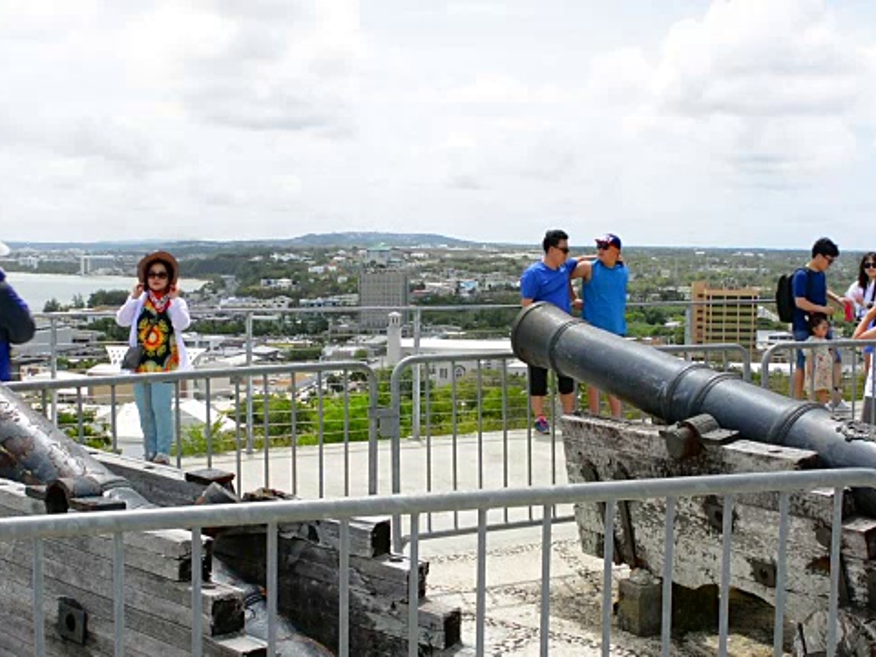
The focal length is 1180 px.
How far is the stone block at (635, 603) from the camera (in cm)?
588.3
